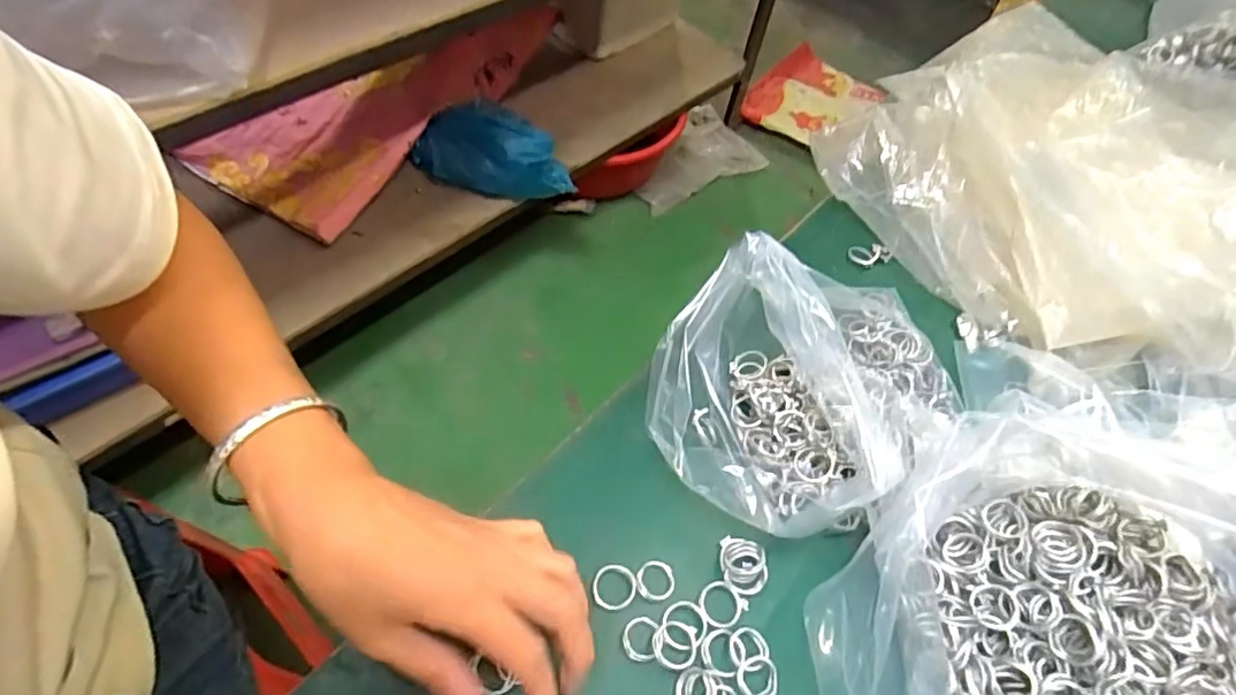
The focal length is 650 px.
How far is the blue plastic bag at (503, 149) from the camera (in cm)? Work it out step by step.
Opposite edges: (414, 142), (576, 188)
True size: about 29.8 cm
Size in the image = sqrt((576 - 414)^2 + (188 - 142)^2) = 168 px
Depth = focal length * true size / size in the image = 650 * 29.8 / 168 = 115.3 cm
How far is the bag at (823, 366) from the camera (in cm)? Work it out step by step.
Opposite edges: (896, 290), (720, 510)
True size: about 16.0 cm
Size in the image = sqrt((896 - 720)^2 + (510 - 290)^2) = 282 px
Depth = focal length * true size / size in the image = 650 * 16.0 / 282 = 36.9 cm
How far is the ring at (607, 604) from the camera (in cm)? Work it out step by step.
Opposite edges: (614, 564), (614, 611)
True size: about 2.4 cm
Size in the image = 611 - 564 = 47 px
Depth = focal length * true size / size in the image = 650 * 2.4 / 47 = 33.2 cm
